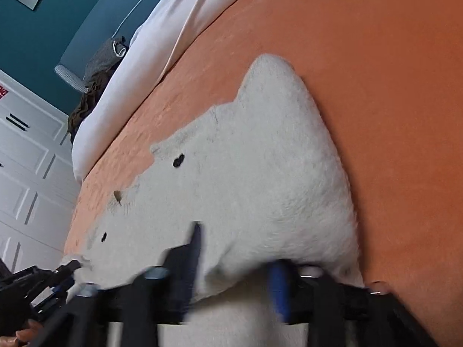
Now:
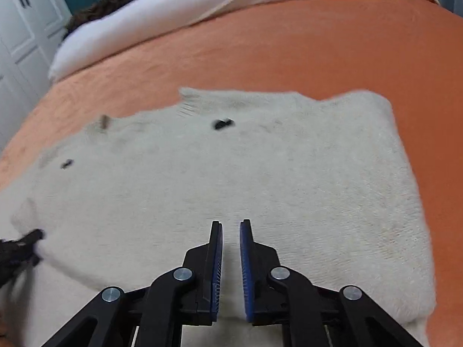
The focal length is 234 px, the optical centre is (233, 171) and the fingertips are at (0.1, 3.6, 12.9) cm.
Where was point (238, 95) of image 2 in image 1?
[180, 132]
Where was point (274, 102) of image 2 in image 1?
[201, 124]
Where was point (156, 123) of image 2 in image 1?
[144, 180]
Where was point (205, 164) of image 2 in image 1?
[178, 194]
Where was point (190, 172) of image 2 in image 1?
[171, 204]
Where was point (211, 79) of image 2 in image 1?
[174, 125]
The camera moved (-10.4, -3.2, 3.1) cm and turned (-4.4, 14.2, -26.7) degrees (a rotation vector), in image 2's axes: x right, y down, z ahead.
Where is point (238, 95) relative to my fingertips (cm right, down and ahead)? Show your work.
Same point in image 1: (180, 132)
Lens distortion: small
Corrected for the turn = (180, 132) rotated by (4.4, -14.2, 26.7) degrees = (146, 74)
Disparity in x = 146 − 238 = -92 px
Pixels from centre = 146 − 233 = -87 px
Depth = (focal length × move right − pixels from centre × move ahead) / disparity = (234 × (-10.4) − (-87) × 3.1) / (-92) = (-2433.6 − (-269.7)) / (-92) = -2163.9 / (-92) = 23.5 cm
Right of the camera ≈ 0.5 cm
Down from the camera ≈ -8.0 cm
Offset = (right, down, depth) − fingertips = (0.5, -8.0, 23.5) − (0.1, 3.6, 12.9) = (0.4, -11.6, 10.6) cm
Between the fingers? no
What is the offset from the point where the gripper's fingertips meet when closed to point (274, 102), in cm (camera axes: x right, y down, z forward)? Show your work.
Same point in image 1: (201, 124)
Lens distortion: small
Corrected for the turn = (201, 124) rotated by (4.4, -14.2, 26.7) degrees = (171, 78)
Disparity in x = 171 − 274 = -103 px
Pixels from centre = 171 − 233 = -62 px
Depth = (focal length × move right − pixels from centre × move ahead) / disparity = (234 × (-10.4) − (-62) × 3.1) / (-103) = (-2433.6 − (-192.2)) / (-103) = -2241.4 / (-103) = 21.8 cm
Right of the camera ≈ 3.9 cm
Down from the camera ≈ -6.7 cm
Offset = (right, down, depth) − fingertips = (3.9, -6.7, 21.8) − (0.1, 3.6, 12.9) = (3.8, -10.3, 8.9) cm
Between the fingers? no
